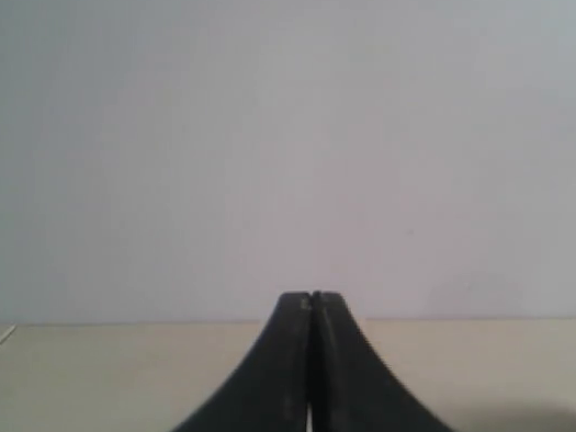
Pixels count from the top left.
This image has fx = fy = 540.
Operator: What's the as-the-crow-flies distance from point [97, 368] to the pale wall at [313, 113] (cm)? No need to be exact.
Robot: 39
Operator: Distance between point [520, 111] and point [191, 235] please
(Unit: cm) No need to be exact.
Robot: 44
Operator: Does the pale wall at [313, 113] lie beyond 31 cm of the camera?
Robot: yes
